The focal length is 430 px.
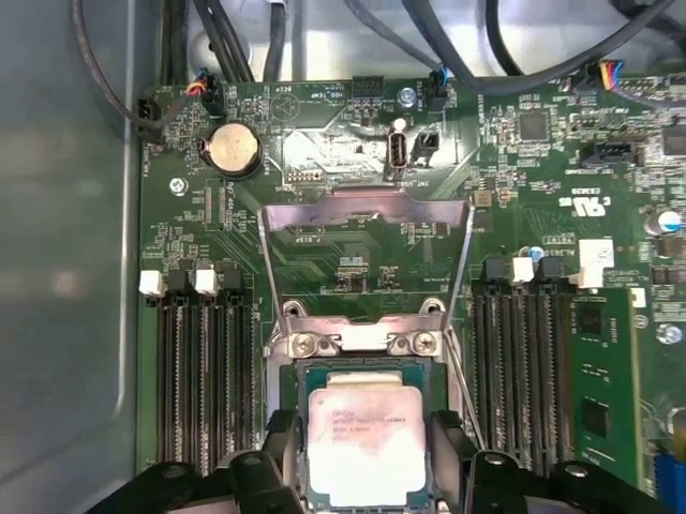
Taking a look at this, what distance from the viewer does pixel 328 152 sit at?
0.175 metres

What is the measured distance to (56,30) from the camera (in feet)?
0.424

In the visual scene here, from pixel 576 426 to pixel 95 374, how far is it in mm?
174

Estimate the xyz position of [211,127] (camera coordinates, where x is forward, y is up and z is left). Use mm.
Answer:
(170, 54, 51)

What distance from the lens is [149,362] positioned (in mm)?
167

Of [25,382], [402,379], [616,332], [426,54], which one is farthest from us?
[426,54]

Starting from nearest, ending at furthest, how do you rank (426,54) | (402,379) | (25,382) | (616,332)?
(25,382) < (616,332) < (402,379) < (426,54)

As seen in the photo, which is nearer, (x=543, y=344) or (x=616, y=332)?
(x=616, y=332)

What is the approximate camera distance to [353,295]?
0.556ft

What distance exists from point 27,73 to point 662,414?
245 mm

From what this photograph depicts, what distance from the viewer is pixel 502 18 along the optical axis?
19.1 cm

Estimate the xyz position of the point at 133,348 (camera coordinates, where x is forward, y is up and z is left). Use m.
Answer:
(0.166, -0.034, 0.081)

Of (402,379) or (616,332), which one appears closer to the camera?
(616,332)

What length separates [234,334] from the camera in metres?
0.167

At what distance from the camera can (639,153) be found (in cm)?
17.0

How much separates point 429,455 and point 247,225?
0.112m

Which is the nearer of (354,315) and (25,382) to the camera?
(25,382)

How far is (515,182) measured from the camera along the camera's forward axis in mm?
172

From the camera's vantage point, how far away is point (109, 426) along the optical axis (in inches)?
6.06

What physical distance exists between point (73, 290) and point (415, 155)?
0.133 meters

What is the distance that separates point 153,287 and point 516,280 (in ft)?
0.428

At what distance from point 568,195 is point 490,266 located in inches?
1.99

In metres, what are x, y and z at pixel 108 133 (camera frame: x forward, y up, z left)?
(0.157, 0.048, 0.086)
